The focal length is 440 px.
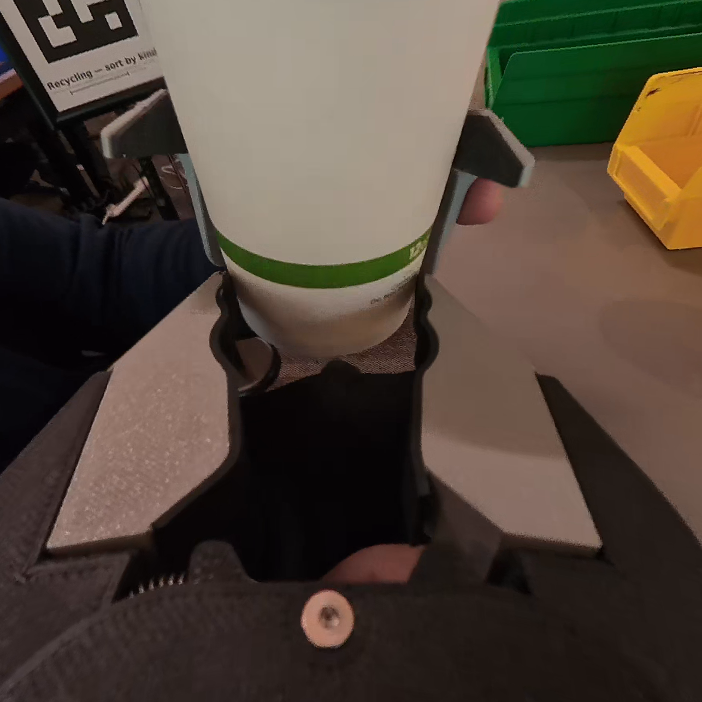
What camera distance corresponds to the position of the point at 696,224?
0.337 m

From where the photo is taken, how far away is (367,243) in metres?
0.102

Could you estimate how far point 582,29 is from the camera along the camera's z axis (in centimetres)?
55.2

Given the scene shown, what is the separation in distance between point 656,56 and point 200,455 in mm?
532

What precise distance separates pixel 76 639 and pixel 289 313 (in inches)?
3.37

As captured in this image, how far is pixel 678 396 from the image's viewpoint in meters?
0.281

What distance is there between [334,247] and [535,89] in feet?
1.494

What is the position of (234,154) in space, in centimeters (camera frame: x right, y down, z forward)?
(-2.4, -4.0, 8.5)

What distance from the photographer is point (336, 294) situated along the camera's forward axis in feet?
0.375

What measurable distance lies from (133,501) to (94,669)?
2.3 centimetres

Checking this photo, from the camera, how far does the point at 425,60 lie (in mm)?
72

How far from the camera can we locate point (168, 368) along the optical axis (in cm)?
9.0

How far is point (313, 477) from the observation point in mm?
447

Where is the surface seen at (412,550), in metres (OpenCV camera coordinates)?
(0.023, 0.077, 0.182)

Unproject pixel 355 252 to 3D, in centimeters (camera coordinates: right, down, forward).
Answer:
(0.1, -2.4, 10.3)

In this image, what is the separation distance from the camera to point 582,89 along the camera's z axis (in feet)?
1.417
